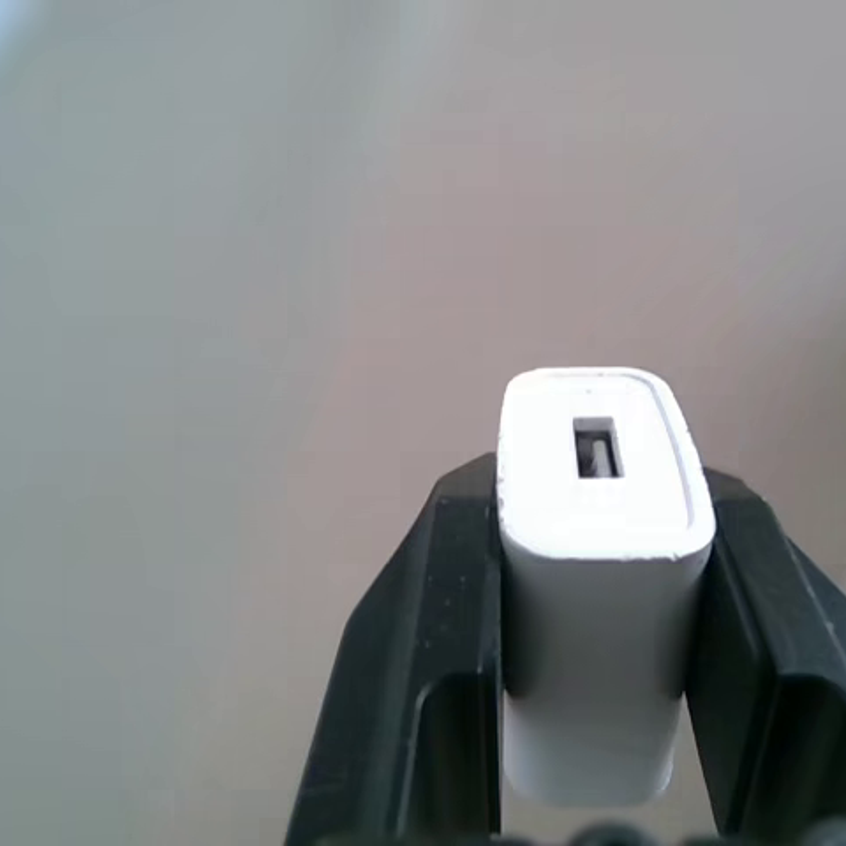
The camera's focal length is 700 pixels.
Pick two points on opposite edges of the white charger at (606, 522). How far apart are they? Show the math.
Actual size ≈ 5.7 cm
Endpoints: (606, 369), (606, 806)
Apparent size = 806 − 369 = 437 px
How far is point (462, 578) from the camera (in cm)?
6.8
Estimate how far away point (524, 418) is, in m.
0.084
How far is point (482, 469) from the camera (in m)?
0.089
